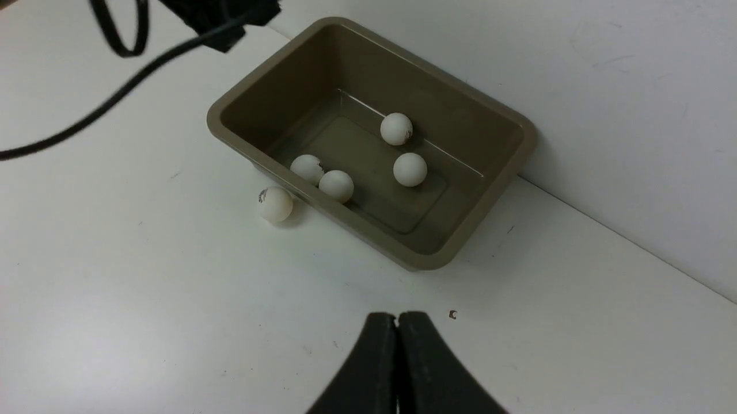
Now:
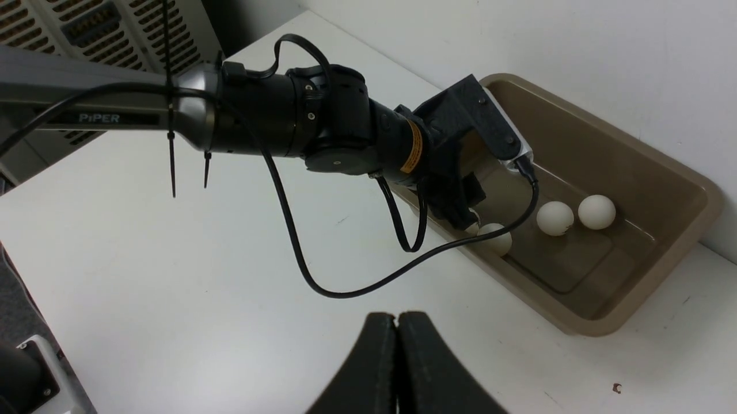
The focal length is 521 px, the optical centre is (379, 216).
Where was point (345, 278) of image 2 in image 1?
[180, 235]
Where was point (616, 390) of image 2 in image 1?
[452, 316]
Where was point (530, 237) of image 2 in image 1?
[371, 183]
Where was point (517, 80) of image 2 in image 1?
[348, 23]
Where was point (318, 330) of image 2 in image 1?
[153, 297]
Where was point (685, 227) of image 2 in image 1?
[505, 163]
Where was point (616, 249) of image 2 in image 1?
[450, 188]
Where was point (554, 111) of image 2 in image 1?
[387, 55]
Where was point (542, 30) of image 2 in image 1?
out of view
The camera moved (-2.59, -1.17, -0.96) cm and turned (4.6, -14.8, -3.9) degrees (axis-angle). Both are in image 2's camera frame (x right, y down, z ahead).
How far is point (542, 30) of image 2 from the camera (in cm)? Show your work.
In image 1: out of view, so can't triangulate
Estimated depth ≈ 58.8 cm
